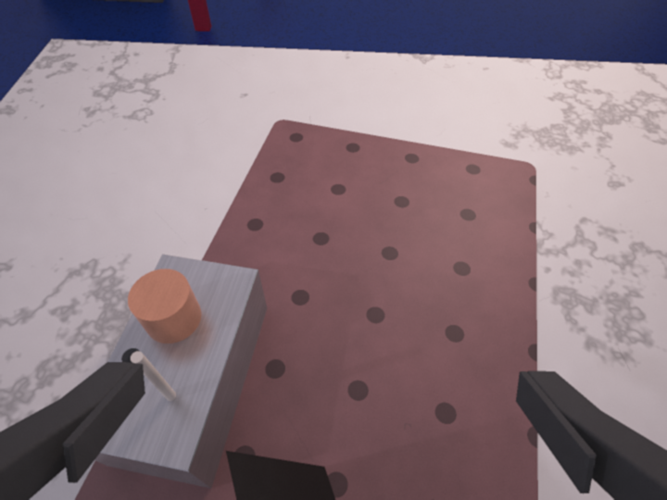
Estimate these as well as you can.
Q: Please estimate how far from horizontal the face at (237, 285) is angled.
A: about 0 degrees
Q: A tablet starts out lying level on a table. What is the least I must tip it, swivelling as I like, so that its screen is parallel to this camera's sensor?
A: about 36 degrees
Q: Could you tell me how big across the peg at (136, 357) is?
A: about 0.5 cm
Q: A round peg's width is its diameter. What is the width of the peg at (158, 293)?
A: about 2.9 cm
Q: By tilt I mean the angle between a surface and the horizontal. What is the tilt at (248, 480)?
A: about 70 degrees
